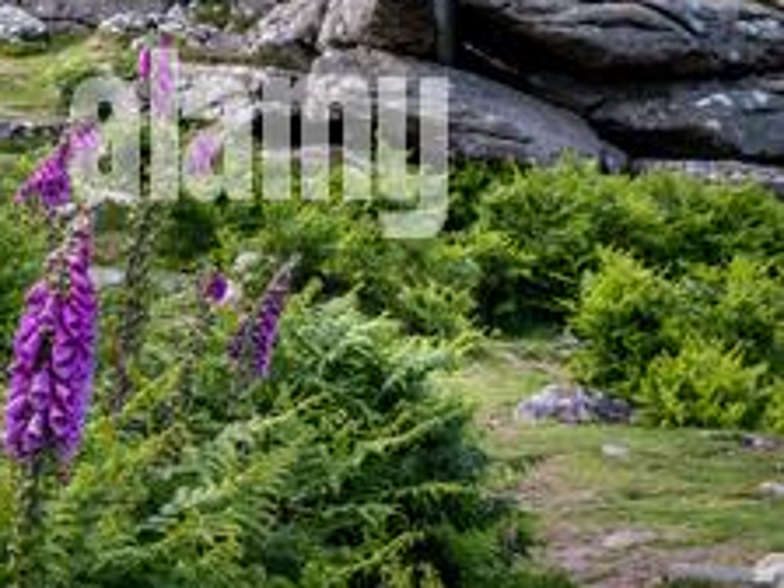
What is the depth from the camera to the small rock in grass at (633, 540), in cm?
878.9
